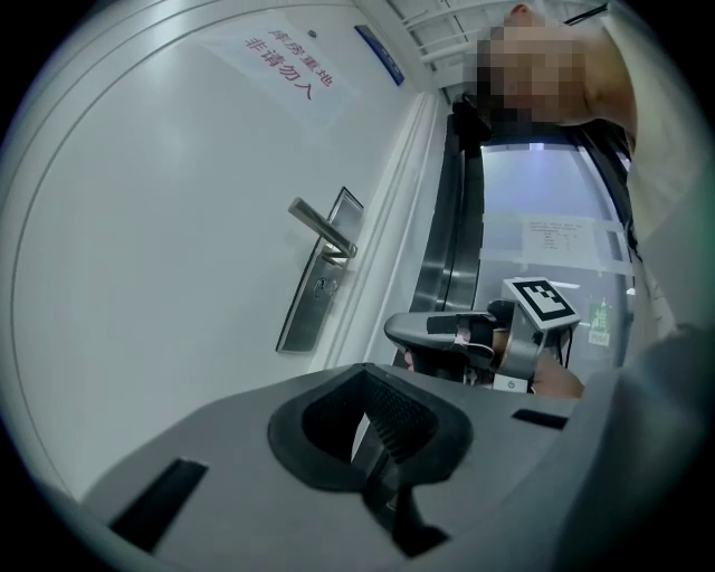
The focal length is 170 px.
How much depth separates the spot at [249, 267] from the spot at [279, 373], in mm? 49
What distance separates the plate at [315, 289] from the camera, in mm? 296
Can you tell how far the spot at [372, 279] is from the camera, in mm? 364
